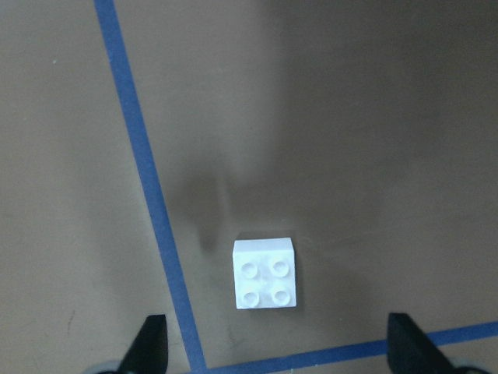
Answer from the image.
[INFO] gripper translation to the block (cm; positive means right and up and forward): [-0.5, 1.0, 2.9]
